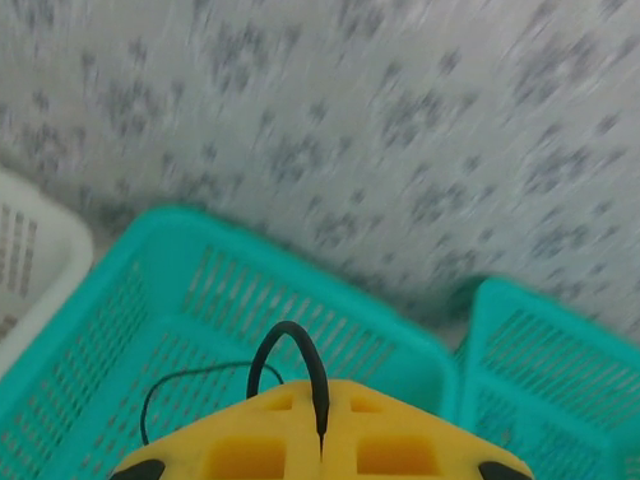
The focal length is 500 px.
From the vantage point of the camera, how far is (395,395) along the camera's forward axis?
0.41m

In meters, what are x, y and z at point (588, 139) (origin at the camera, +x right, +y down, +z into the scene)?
(0.177, -0.067, 0.328)

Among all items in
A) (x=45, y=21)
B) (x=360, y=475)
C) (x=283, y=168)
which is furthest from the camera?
(x=283, y=168)

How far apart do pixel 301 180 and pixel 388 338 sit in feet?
0.45

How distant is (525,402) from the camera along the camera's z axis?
50.8 cm

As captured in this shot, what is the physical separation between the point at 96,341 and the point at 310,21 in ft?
0.81

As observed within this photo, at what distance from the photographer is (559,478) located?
476 mm

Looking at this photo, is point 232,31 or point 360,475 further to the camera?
point 232,31

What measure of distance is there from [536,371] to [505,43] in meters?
0.34

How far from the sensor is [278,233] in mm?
426

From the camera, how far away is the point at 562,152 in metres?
0.34

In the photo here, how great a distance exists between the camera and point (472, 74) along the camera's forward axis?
294 mm

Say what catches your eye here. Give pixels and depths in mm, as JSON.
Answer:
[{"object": "teal basket", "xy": [52, 425], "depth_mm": 317}]

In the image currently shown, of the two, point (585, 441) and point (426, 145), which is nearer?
point (426, 145)

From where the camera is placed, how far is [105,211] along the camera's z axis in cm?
41.7

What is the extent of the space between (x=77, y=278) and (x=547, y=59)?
1.027ft

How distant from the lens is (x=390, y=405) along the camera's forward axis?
8.1 cm

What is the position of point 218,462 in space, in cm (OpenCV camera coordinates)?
(-1.4, 3.2, 7.1)
